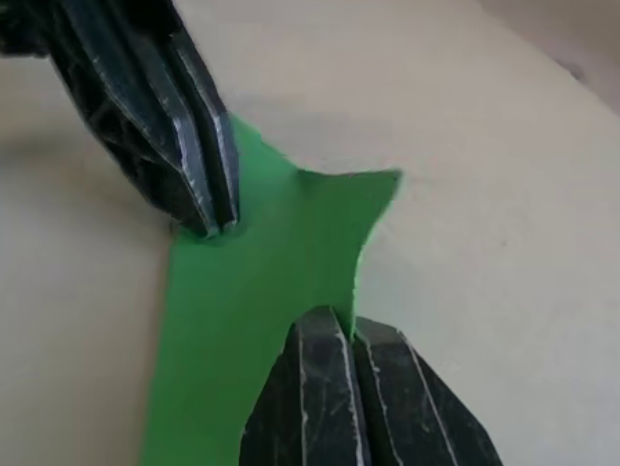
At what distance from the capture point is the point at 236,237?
14.6 centimetres

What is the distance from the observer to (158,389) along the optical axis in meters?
0.11

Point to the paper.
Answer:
(257, 281)

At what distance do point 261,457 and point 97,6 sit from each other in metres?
0.11

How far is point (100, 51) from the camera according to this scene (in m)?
0.13

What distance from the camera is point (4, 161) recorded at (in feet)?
0.46

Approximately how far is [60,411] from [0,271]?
0.122 feet

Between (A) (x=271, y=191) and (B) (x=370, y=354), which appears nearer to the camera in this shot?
(B) (x=370, y=354)

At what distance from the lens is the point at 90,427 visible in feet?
0.31

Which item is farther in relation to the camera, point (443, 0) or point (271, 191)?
point (443, 0)

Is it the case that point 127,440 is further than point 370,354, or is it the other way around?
point 127,440

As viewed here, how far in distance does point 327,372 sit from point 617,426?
96mm

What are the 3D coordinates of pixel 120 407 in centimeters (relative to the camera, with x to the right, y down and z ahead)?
(-3.6, 3.3, 10.1)

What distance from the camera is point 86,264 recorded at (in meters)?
0.12

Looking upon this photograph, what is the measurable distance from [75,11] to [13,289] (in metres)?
0.06

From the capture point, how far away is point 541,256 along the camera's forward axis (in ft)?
0.56

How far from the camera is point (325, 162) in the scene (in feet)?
0.59

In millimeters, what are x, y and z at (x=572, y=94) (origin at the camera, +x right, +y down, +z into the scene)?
(141, -74, 294)
